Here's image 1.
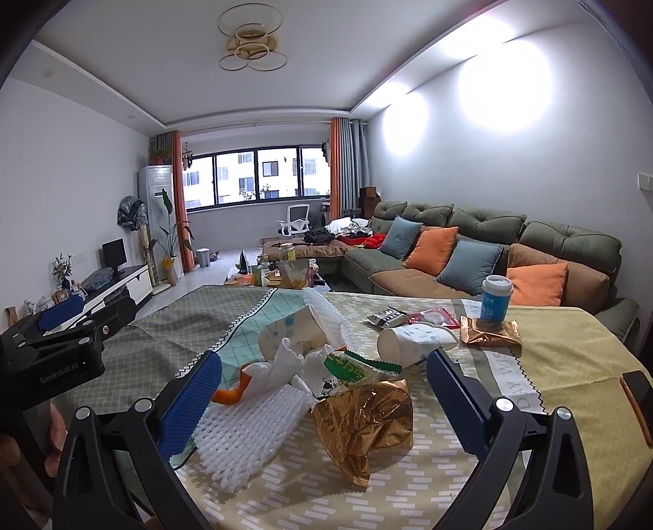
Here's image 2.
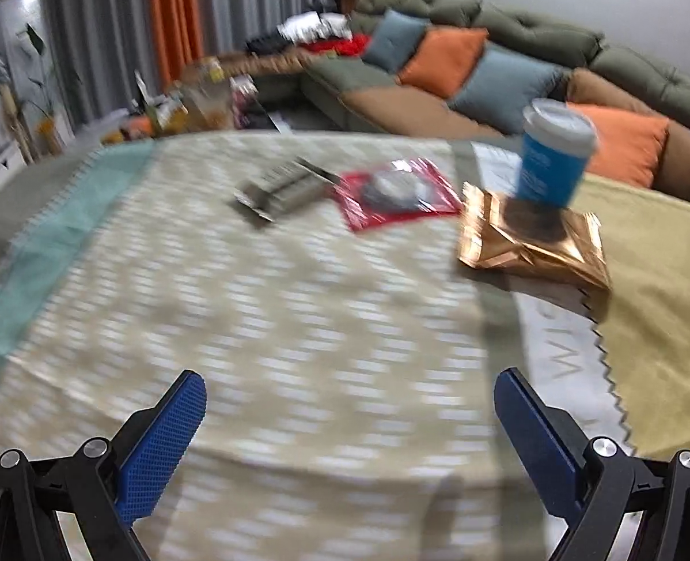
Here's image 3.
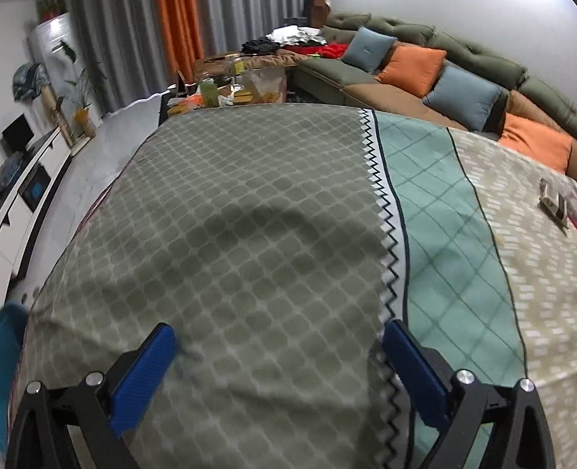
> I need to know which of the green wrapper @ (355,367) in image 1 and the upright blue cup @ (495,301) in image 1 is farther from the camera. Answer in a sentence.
Checking the green wrapper @ (355,367) in image 1 against the upright blue cup @ (495,301) in image 1, the farther from the camera turns out to be the upright blue cup.
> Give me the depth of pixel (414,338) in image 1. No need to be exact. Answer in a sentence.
The depth of pixel (414,338) in image 1 is 0.3 m.
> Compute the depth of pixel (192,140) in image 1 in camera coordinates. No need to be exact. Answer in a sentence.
The camera is separated from pixel (192,140) in image 1 by 3.7 m.
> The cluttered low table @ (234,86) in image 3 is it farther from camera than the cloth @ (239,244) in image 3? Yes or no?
yes
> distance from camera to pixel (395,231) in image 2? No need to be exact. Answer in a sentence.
From where the picture was taken, pixel (395,231) in image 2 is about 0.2 m away.
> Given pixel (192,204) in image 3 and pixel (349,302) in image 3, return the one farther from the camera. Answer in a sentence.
From the camera's viewpoint, the farther of pixel (192,204) in image 3 and pixel (349,302) in image 3 is pixel (192,204) in image 3.
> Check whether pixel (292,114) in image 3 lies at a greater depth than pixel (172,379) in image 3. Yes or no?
yes
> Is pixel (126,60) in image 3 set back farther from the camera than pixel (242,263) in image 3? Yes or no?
yes
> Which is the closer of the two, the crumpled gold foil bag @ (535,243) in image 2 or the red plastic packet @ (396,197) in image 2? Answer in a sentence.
Comparing how far the crumpled gold foil bag @ (535,243) in image 2 and the red plastic packet @ (396,197) in image 2 are from the camera, the nearer is the crumpled gold foil bag.
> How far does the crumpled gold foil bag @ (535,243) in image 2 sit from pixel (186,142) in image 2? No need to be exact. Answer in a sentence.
The real-world distance between pixel (186,142) in image 2 and the crumpled gold foil bag @ (535,243) in image 2 is approximately 0.3 m.
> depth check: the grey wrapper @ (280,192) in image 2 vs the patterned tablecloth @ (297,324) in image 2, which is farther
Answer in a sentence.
Comparing how far the grey wrapper @ (280,192) in image 2 and the patterned tablecloth @ (297,324) in image 2 are from the camera, the farther is the grey wrapper.
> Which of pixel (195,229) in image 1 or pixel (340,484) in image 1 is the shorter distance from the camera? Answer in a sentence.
In the depth comparison of pixel (195,229) in image 1 and pixel (340,484) in image 1, the closer one is pixel (340,484) in image 1.
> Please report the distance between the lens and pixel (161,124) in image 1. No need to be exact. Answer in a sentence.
Pixel (161,124) in image 1 is at a depth of 2.6 m.
